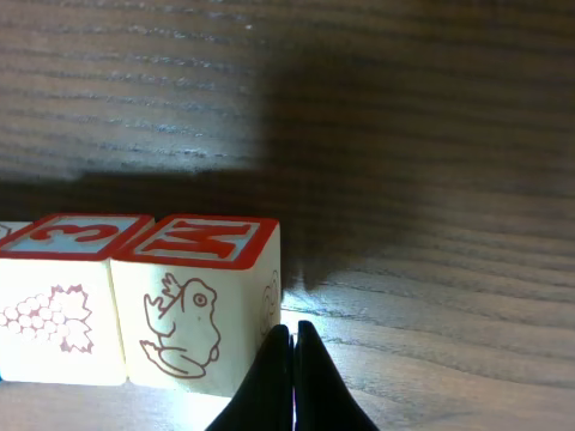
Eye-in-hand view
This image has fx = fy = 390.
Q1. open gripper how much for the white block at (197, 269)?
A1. The white block at (197, 269): about 3.5 cm.

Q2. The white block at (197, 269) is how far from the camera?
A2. Depth: 7.6 cm.

